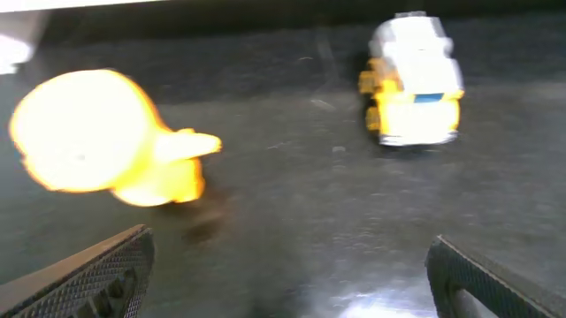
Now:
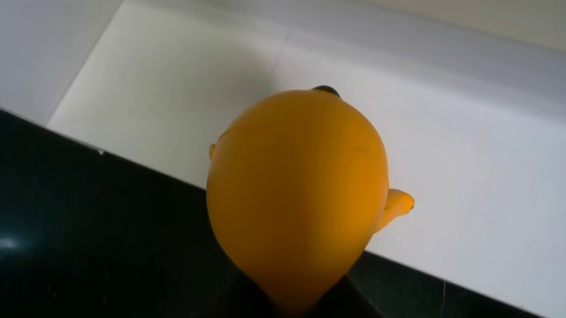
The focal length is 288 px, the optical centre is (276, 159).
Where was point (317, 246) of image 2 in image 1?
moved
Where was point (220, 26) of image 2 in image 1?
out of view
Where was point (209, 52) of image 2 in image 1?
out of view
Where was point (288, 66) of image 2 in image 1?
out of view
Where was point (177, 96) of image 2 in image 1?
out of view
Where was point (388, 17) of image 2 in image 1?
out of view
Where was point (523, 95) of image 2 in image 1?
out of view
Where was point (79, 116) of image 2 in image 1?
out of view
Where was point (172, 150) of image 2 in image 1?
out of view
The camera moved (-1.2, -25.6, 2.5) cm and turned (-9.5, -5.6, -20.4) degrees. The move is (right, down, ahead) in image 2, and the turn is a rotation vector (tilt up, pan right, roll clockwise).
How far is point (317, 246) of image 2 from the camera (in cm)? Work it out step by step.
Match in image 1: it moved, so can't triangulate
Depth ≈ 6.8 cm
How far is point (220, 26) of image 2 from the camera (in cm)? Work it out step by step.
Match in image 1: out of view, so can't triangulate
Depth ≈ 24.9 cm
